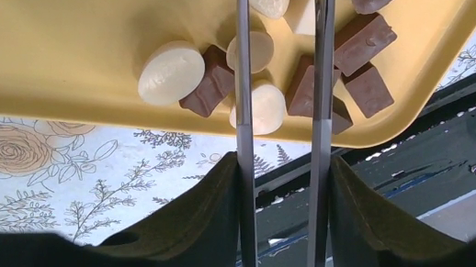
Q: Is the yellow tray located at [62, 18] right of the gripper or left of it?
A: Left.
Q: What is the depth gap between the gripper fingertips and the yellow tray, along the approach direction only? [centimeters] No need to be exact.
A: ~7 cm.
